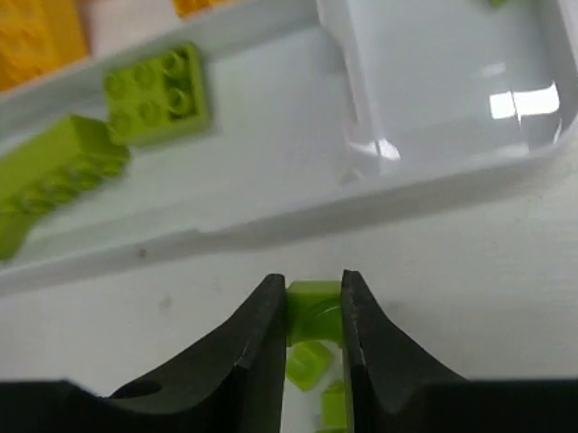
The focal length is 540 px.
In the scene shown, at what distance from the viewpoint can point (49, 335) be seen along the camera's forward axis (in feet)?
0.941

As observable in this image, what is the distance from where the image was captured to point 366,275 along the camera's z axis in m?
0.216

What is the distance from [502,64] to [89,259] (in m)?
0.211

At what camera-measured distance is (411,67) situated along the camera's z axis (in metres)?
0.207

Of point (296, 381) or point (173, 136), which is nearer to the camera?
point (296, 381)

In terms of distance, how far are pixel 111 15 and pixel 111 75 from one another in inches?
1.91

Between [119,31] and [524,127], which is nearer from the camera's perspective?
[524,127]

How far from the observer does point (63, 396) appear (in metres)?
0.035

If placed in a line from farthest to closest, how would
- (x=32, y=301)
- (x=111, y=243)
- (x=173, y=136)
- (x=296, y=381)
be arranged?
(x=32, y=301)
(x=111, y=243)
(x=173, y=136)
(x=296, y=381)

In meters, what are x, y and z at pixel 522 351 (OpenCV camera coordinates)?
(0.086, 0.050, 0.191)

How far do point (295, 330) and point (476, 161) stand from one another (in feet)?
0.322

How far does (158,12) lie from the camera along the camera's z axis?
25.5 centimetres

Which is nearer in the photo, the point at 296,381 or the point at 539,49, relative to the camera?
the point at 539,49

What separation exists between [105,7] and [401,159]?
16.5 centimetres

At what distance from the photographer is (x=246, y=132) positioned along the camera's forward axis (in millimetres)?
237

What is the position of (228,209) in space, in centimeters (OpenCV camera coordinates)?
(-2.7, -0.3, 24.3)

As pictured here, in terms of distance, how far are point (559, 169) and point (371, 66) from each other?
82 millimetres

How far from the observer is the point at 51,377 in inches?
11.29

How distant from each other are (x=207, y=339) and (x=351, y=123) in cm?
13.8

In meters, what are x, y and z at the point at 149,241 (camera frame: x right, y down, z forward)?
(-0.064, 0.012, 0.255)

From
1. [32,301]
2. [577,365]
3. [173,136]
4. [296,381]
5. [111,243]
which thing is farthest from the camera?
[32,301]

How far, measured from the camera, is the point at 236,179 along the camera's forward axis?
9.42 inches

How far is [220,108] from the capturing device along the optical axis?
242mm
